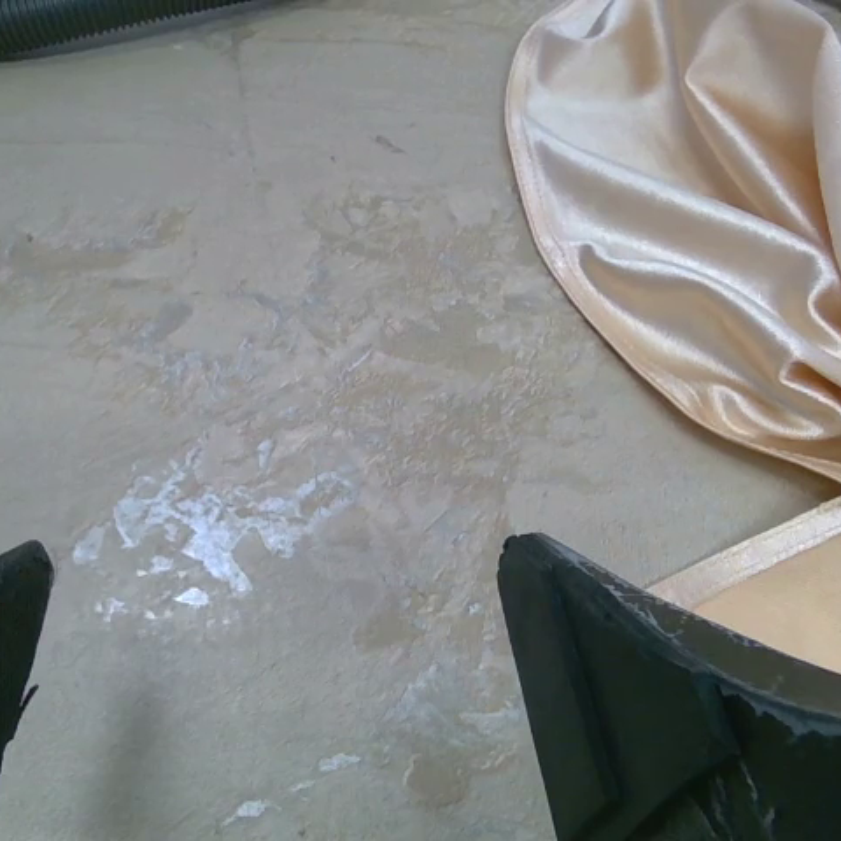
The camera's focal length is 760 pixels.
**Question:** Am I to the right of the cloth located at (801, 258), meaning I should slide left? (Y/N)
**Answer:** N

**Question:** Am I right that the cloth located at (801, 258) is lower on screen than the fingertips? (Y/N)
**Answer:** N.

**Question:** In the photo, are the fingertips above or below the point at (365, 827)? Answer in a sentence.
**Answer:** In the photo, the fingertips are above the point at (365, 827).

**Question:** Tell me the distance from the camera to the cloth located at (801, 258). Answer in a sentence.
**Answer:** The range from the camera to the cloth located at (801, 258) is 221 mm.

